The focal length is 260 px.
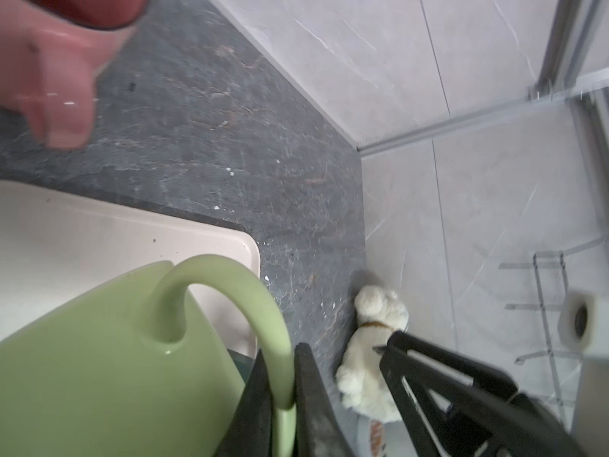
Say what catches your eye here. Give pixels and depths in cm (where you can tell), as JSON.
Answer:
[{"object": "tray", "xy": [39, 237], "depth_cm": 16.8}, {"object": "tilted green mug", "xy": [78, 376]}]

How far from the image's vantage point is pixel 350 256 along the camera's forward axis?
2.021ft

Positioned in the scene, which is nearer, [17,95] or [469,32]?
[17,95]

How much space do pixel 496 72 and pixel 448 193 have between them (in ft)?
0.825

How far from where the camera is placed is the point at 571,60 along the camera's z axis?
472 millimetres

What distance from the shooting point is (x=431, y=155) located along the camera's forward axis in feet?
2.301

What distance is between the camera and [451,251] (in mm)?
645

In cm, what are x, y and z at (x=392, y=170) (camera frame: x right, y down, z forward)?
(24.9, -15.8, 75.2)

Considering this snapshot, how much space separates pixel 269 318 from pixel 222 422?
40 millimetres

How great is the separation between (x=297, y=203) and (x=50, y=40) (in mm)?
363

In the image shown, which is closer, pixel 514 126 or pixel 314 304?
pixel 314 304

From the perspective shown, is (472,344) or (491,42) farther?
(472,344)

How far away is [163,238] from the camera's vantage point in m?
0.242

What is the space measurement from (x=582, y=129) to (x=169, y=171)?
2.527 ft

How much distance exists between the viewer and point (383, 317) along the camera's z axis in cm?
55.9

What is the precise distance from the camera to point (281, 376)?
0.239 feet

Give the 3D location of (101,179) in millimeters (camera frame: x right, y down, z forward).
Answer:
(-174, -40, 205)

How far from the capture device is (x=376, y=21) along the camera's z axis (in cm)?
40.8
